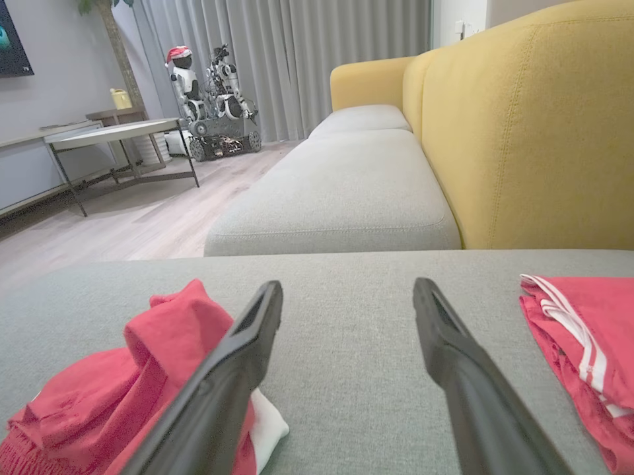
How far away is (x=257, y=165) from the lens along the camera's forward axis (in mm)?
2908

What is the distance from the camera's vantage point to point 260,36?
355.3 centimetres

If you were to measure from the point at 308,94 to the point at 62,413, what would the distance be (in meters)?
3.902

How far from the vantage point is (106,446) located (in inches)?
7.37

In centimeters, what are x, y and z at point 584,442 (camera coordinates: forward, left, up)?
(18.7, -17.9, -13.7)

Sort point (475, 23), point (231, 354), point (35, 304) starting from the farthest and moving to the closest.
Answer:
1. point (475, 23)
2. point (35, 304)
3. point (231, 354)

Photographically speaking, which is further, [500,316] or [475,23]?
[475,23]

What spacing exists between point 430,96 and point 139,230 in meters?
1.567

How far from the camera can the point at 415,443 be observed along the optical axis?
0.680 ft

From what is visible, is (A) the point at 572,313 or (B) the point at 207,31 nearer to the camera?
(A) the point at 572,313

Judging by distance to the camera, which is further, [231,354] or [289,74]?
[289,74]

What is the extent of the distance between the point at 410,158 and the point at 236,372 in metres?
1.029

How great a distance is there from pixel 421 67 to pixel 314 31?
2293mm

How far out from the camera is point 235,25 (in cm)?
354.7

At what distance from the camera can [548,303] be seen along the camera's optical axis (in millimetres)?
286

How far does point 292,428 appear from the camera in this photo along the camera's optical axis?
0.764ft

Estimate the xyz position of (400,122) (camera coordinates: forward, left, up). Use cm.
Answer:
(187.3, -47.9, 65.6)

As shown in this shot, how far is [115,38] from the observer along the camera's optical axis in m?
3.146

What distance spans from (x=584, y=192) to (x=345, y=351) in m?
0.480

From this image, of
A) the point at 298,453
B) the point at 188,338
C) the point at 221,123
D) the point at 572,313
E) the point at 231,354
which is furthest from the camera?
the point at 221,123

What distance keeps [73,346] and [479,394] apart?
0.434 metres

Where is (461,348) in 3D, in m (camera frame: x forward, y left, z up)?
(0.073, -0.035, -0.026)

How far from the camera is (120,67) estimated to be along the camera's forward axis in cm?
326.2
